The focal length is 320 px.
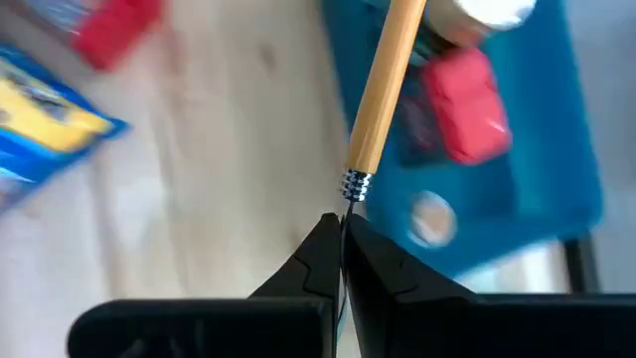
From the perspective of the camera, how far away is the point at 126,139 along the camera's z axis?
8.45 inches

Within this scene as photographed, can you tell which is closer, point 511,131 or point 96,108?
point 96,108

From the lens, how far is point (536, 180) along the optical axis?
0.990 feet

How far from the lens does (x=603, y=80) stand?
37.2cm

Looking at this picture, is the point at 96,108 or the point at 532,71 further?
the point at 532,71

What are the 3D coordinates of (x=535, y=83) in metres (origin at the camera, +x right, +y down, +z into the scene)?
(0.197, -0.085, 0.287)

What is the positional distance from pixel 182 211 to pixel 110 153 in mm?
59

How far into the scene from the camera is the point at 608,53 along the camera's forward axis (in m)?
0.377

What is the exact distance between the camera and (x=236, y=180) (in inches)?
9.28

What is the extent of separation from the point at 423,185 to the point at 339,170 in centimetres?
8.0

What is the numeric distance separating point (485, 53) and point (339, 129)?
7.06 inches

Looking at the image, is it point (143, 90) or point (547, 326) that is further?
point (143, 90)

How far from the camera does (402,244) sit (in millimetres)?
210

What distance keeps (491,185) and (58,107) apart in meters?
0.342

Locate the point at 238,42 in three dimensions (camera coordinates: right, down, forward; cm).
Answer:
(-5.8, -10.2, 24.2)

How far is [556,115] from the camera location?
0.277 metres

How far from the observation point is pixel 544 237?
24.2cm
